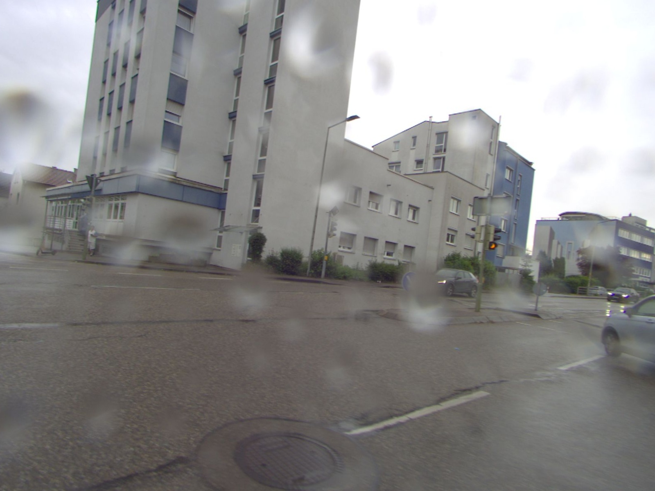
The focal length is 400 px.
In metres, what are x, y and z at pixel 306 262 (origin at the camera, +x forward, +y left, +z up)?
(24.11, 1.24, -1.00)

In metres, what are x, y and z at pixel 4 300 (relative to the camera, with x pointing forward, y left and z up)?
(6.90, 5.71, -0.94)

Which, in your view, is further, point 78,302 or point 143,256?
point 143,256

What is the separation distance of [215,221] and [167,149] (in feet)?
17.2

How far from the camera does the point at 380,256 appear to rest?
3146 centimetres

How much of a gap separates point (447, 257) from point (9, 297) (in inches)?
1261

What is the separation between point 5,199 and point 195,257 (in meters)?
56.7

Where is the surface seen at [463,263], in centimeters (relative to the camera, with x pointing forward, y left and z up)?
(3304, -1094, -143)

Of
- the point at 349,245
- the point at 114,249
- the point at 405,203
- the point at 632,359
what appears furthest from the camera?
the point at 405,203

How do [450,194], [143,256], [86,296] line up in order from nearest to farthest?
[86,296]
[143,256]
[450,194]

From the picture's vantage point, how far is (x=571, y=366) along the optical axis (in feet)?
25.7

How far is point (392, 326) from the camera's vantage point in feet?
32.1

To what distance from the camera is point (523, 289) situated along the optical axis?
133 ft

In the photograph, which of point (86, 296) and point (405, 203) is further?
point (405, 203)

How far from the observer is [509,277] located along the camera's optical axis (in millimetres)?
38801

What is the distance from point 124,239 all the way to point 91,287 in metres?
14.8

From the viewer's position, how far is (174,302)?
913 centimetres

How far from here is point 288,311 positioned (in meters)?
10.1

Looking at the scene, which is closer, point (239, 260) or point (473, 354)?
point (473, 354)

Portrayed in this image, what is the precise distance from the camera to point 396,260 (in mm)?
32977

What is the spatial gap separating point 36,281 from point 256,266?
12.1 metres

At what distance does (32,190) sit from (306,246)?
43.4m

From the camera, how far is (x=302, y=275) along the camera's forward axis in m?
22.2
